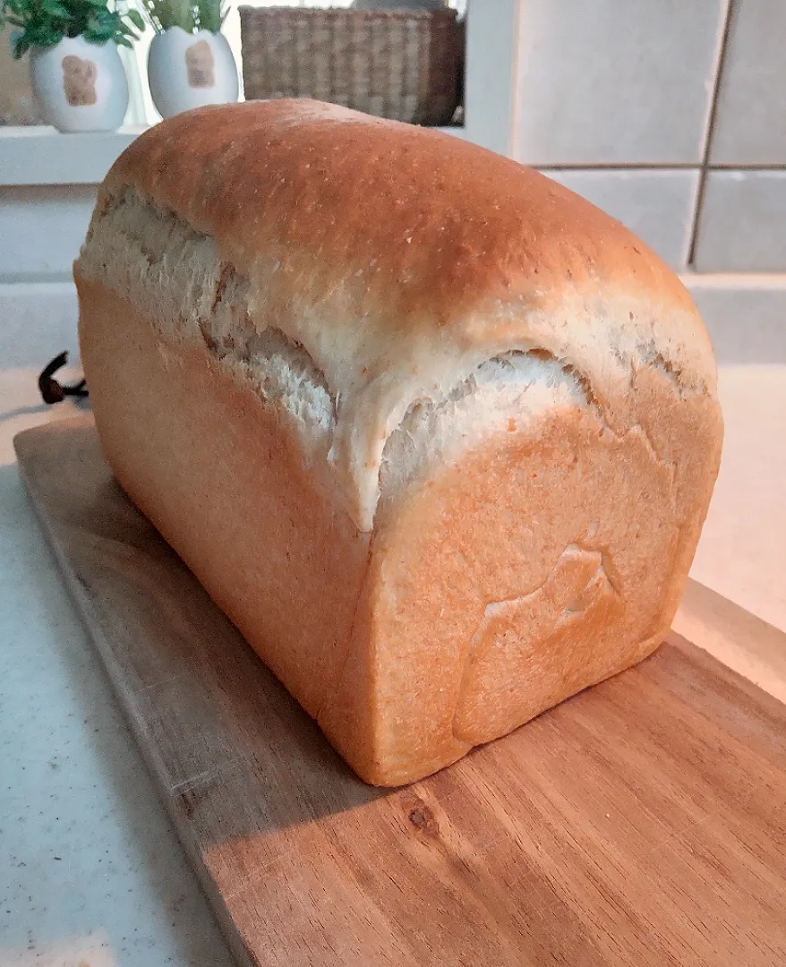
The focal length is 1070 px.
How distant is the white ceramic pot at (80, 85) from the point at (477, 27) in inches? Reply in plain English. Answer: It comes to 12.0in.
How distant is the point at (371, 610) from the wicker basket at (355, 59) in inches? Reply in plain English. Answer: It comes to 19.9in.
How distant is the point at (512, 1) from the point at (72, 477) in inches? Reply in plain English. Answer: It comes to 18.5in.
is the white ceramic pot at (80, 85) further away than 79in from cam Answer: no
